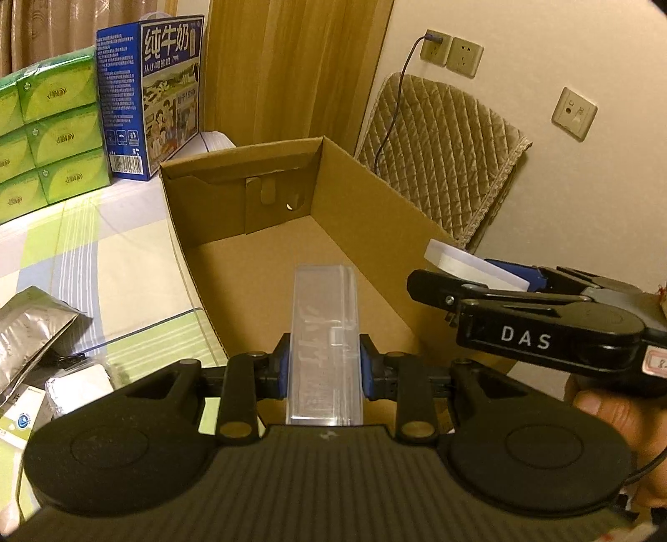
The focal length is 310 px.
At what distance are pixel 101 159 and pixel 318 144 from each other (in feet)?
1.133

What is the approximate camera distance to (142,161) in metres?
0.397

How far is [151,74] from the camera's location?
0.320 m

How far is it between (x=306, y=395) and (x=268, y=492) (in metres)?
0.063

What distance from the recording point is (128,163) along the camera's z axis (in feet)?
1.307

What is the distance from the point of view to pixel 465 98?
56.3 centimetres

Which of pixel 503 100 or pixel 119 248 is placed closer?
pixel 119 248

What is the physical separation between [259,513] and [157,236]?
0.413 meters

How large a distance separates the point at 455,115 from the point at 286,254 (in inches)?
20.11

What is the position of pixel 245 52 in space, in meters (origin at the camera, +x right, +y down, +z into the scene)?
(-0.201, -0.496, 0.540)

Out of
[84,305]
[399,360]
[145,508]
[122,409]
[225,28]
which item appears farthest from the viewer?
[225,28]

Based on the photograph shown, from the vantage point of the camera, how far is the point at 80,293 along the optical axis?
0.286 metres

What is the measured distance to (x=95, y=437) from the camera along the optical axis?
47mm

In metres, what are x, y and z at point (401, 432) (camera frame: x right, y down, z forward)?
(0.015, 0.035, 0.063)

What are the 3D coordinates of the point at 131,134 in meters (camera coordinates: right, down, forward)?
(-0.307, -0.213, 0.358)

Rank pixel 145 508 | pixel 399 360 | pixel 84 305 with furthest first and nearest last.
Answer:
pixel 84 305 > pixel 399 360 > pixel 145 508

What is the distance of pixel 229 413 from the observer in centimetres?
6.8

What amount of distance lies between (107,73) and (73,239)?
249mm

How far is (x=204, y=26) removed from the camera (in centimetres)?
39.1

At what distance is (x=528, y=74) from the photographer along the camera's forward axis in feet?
1.493

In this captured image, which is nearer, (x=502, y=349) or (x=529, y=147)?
(x=502, y=349)

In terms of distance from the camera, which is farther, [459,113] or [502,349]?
[459,113]

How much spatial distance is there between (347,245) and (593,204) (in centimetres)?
54.8
